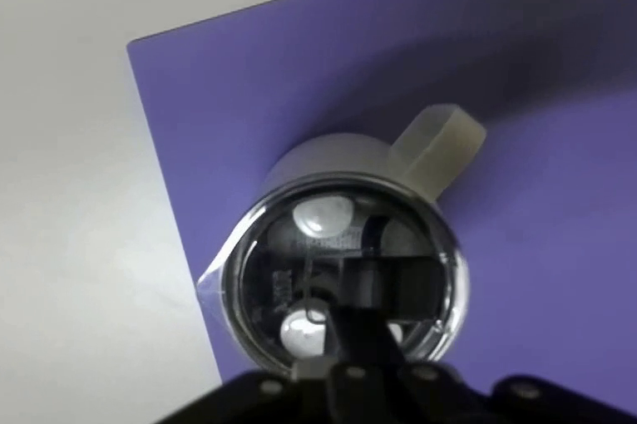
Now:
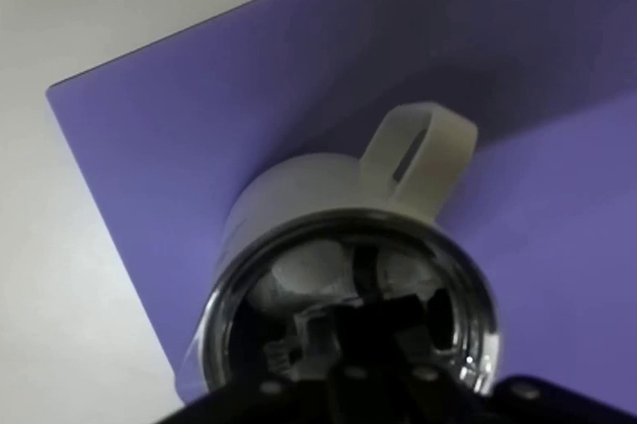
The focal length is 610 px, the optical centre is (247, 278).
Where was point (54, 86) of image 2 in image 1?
[135, 41]
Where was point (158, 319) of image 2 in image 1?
[192, 260]
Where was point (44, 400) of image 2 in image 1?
[84, 316]
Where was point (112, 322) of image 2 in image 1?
[153, 256]
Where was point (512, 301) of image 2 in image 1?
[511, 291]
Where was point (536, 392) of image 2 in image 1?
on the gripper
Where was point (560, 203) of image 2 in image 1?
[567, 207]
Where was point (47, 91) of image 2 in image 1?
[128, 45]
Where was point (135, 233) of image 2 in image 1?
[184, 180]
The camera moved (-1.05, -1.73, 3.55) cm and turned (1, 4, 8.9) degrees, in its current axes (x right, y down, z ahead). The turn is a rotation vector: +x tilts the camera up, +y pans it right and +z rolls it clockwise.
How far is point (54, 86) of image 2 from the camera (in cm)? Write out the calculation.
Same point in image 1: (135, 41)
Lens distortion: small
With the camera's turn undone = (135, 41) rotated by (-1, -4, -8.9) degrees = (56, 73)
Disparity in y = 73 - 86 = -13 px
Pixels from centre = 73 - 278 = -205 px
Depth = (focal length * move down - pixels from centre * move ahead) / disparity = (610 * (-1.73) - (-205) * 3.55) / (-13) = (-1055.3 - (-727.75)) / (-13) = -327.55 / (-13) = 25.2 cm
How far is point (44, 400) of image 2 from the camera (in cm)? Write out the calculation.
Same point in image 1: (84, 316)
Lens distortion: small
With the camera's turn undone = (84, 316) rotated by (-1, -4, -8.9) degrees = (46, 356)
Disparity in y = 356 - 400 = -44 px
Pixels from centre = 356 - 278 = 78 px
Depth = (focal length * move down - pixels from centre * move ahead) / disparity = (610 * (-1.73) - 78 * 3.55) / (-44) = (-1055.3 - 276.9) / (-44) = -1332.2 / (-44) = 30.3 cm
